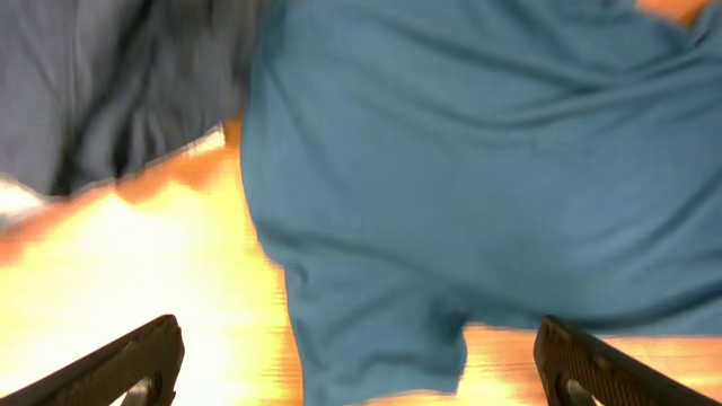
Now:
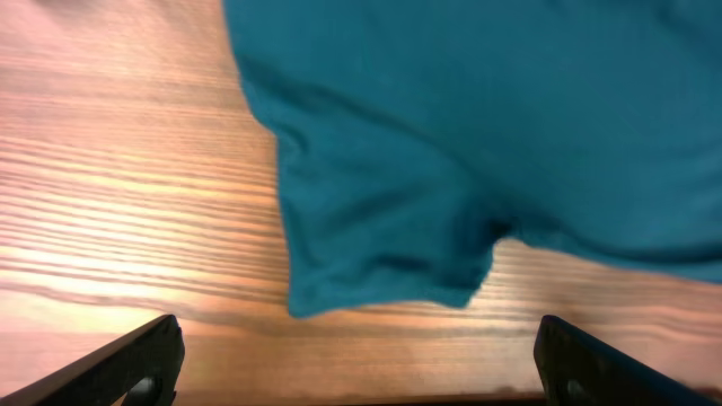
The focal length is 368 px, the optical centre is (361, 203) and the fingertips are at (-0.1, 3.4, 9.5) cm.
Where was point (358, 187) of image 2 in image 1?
[348, 302]
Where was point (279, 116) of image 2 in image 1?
[285, 257]
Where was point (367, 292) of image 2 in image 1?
[368, 388]
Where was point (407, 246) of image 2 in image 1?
[394, 343]
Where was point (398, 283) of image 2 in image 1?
[393, 377]
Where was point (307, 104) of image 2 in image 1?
[303, 246]
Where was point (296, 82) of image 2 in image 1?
[296, 232]
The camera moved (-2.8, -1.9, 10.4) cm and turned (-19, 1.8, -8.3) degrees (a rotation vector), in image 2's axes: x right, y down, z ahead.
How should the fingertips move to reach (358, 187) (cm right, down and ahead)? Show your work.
In image 1: (348, 302)
Lens distortion: small
Without the rotation = (348, 302) rotated by (19, -1.8, 8.3) degrees = (332, 174)
Parallax in x = 332 - 358 = -26 px
Pixels from centre = 332 - 361 = -29 px
Depth = (focal length · move right - pixels from centre · move ahead) / parallax = (368 · (-2.8) - (-29) · 10.4) / (-26) = (-1030.4 - (-301.6)) / (-26) = -728.8 / (-26) = 28.0 cm
Right of the camera = (x - centre x) · depth / focal length = (358 - 361) · 28.0 / 368 = -0.2 cm
Down from the camera = (y - centre y) · depth / focal length = (187 - 203) · 28.0 / 368 = -1.2 cm
Offset = (right, down, depth) - fingertips = (-0.2, -1.2, 28.0) - (-0.1, 3.4, 9.5) = (-0.1, -4.6, 18.5) cm
Between the fingers? no
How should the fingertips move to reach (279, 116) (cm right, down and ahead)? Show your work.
In image 1: (285, 257)
Lens distortion: small
Without the rotation = (285, 257) rotated by (19, -1.8, 8.3) degrees = (274, 121)
Parallax in x = 274 - 279 = -5 px, too small to triangulate
Depth ≈ 24.8 cm
Right of the camera = (x - centre x) · depth / focal length = (279 - 361) · 24.8 / 368 = -5.5 cm
Down from the camera = (y - centre y) · depth / focal length = (116 - 203) · 24.8 / 368 = -5.9 cm
Offset = (right, down, depth) - fingertips = (-5.5, -5.9, 24.8) - (-0.1, 3.4, 9.5) = (-5.4, -9.3, 15.3) cm
Between the fingers? no
